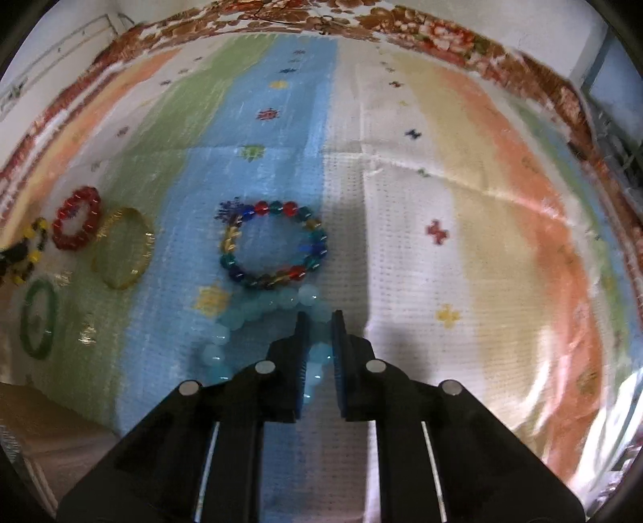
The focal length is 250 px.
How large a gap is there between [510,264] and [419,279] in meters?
0.09

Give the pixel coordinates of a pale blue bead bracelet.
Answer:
(257, 314)

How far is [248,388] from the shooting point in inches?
2.63

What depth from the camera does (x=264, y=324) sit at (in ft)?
0.41

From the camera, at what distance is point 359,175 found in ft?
0.57

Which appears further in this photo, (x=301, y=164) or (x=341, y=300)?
(x=301, y=164)

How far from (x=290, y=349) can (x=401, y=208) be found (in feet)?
0.40

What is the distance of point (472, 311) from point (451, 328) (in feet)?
0.07

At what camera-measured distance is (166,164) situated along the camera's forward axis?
170mm

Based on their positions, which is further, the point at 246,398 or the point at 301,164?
the point at 301,164

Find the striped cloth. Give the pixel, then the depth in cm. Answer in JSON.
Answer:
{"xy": [461, 241], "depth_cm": 15.9}

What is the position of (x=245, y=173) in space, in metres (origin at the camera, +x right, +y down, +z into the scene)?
(-0.056, -0.065, 0.169)

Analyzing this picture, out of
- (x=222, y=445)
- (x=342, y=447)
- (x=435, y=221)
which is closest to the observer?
(x=222, y=445)

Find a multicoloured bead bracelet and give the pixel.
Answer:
(273, 245)

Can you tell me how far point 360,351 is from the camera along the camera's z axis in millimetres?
90

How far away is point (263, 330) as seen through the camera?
124 mm

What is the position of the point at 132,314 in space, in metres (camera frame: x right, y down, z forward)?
(-0.119, 0.034, 0.120)

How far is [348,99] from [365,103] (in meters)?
0.02

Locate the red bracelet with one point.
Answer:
(76,223)

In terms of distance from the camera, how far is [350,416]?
65 mm

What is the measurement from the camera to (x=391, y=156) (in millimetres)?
188
